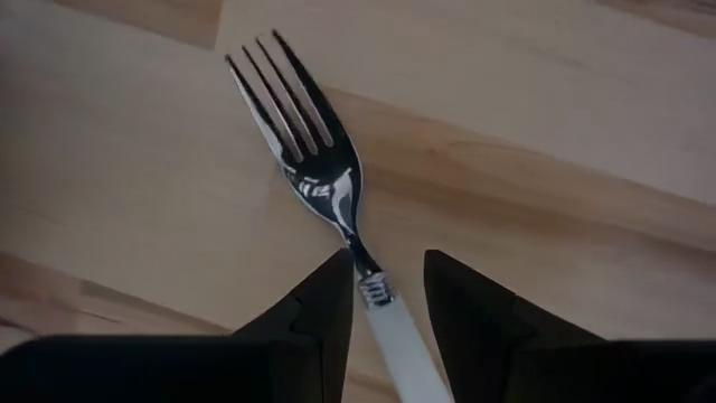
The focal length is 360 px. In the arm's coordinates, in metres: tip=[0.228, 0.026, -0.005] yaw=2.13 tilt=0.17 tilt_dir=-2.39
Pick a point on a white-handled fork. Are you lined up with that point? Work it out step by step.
White-handled fork: pixel (318, 167)
Spot straight below the gripper: (392, 257)
Gap right in the picture ≈ -0.024 m
Gap up in the picture ≈ 0.030 m
Picture right, in the arm's axes = (cos(yaw), sin(yaw)) = (cos(2.13), sin(2.13)) = (-0.531, 0.848)
Picture up, in the arm's axes = (-sin(yaw), cos(yaw)) = (-0.848, -0.531)
Move = gap right · picture right + gap up · picture up = -0.024 · (-0.531, 0.848) + 0.030 · (-0.848, -0.531) = (-0.013, -0.036) m
Goal = tip + move = (0.228, 0.026) + (-0.013, -0.036) = (0.215, -0.010) m
Distance to move = √((-0.013)² + (-0.036)²) = 0.038 m
Lined up (within 0.02 m)? 0.038 ≥ 0.02, so no
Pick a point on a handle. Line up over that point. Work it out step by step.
Handle: pixel (392, 336)
Spot straight below the gripper: (392, 257)
Gap right in the picture ≈ 0.000 m
Gap up in the picture ≈ -0.028 m
Picture right, in the arm's axes = (cos(yaw), sin(yaw)) = (cos(2.13), sin(2.13)) = (-0.531, 0.848)
Picture up, in the arm's axes = (-sin(yaw), cos(yaw)) = (-0.848, -0.531)
Move = gap right · picture right + gap up · picture up = 0.000 · (-0.531, 0.848) + (-0.028) · (-0.848, -0.531) = (0.024, 0.015) m
Goal = tip + move = (0.228, 0.026) + (0.024, 0.015) = (0.252, 0.041) m
Distance to move = √(0.024² + 0.015²) = 0.028 m
Lined up already (within 0.02 m)? 0.028 ≥ 0.02, so no
